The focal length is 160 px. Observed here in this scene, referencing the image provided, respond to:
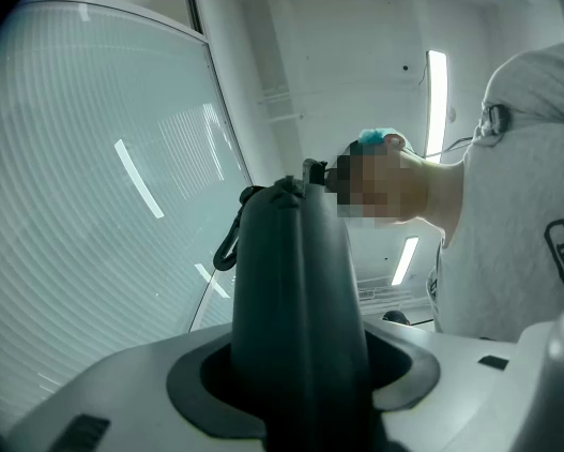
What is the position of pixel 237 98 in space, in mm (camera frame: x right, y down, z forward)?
(-348, -926, 1023)

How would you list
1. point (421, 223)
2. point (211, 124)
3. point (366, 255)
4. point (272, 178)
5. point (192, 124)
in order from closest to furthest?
point (192, 124) → point (211, 124) → point (272, 178) → point (421, 223) → point (366, 255)

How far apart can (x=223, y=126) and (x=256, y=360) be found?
110.8cm

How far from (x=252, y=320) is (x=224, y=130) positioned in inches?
42.75

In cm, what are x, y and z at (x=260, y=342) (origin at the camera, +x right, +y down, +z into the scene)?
(-1.1, 5.1, 6.2)

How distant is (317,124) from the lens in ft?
5.647

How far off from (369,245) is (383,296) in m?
1.469

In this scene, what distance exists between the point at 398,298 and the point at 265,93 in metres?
4.531

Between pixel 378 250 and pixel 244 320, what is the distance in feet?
11.139

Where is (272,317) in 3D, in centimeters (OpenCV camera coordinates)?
(-0.5, 3.9, 6.4)

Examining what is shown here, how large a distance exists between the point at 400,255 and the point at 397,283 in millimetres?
883

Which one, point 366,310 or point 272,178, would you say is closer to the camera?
point 272,178

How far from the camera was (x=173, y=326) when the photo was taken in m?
0.417

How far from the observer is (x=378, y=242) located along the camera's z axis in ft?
8.911

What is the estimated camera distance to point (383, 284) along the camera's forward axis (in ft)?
10.456

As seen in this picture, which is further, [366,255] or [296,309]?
[366,255]

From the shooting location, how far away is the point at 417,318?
257.6cm

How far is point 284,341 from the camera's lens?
60 mm

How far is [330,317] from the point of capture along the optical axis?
0.201 ft

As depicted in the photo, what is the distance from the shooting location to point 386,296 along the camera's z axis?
3069 millimetres

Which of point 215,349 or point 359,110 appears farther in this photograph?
point 359,110

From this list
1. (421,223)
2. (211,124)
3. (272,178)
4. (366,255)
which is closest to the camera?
(211,124)

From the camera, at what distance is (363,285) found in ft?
10.931
